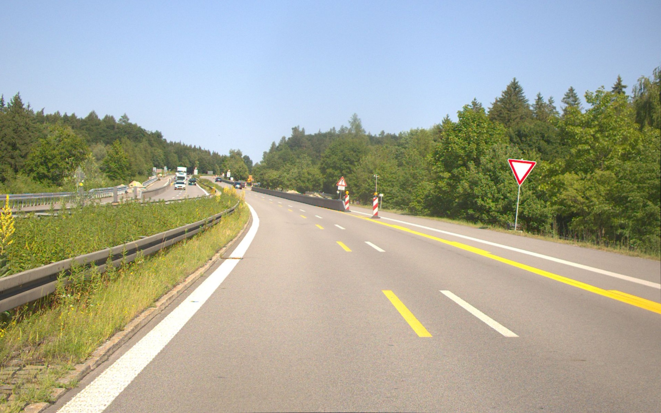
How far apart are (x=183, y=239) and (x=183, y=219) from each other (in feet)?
2.07

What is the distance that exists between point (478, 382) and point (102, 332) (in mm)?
3468

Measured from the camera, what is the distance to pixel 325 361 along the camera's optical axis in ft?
34.1

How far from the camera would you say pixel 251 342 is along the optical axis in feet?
38.5

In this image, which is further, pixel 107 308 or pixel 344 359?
pixel 107 308

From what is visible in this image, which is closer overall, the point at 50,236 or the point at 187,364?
the point at 187,364

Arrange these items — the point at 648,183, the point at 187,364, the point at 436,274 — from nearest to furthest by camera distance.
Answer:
the point at 187,364 < the point at 436,274 < the point at 648,183

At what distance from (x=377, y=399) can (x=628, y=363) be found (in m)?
2.84

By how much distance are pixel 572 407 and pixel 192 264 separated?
12.3 metres

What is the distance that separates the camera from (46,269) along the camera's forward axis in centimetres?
1100

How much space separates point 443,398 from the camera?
8.60 meters

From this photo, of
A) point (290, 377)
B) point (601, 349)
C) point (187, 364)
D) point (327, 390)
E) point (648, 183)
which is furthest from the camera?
point (648, 183)

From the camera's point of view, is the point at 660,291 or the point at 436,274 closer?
the point at 660,291

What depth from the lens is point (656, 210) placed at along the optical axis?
43037mm

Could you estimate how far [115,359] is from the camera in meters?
10.5

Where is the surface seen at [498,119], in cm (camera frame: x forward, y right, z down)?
(7148, 1030, -497)

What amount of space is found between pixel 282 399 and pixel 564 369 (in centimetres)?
274

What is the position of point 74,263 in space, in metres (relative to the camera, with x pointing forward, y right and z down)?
(12.29, -2.64, 0.63)

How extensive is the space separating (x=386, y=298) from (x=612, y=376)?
701cm

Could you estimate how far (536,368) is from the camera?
10.1 meters

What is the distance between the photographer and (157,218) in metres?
20.7

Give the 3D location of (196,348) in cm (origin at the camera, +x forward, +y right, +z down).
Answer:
(1130, -126, 139)

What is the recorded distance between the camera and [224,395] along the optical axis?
869 centimetres
